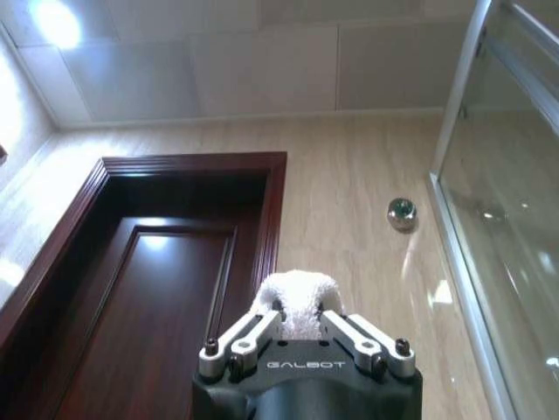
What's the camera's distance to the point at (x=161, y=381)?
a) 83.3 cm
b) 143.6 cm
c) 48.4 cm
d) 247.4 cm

a

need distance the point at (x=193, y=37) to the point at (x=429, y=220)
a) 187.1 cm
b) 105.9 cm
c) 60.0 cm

b

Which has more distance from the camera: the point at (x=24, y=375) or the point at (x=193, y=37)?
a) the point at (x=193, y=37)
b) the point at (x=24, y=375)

a

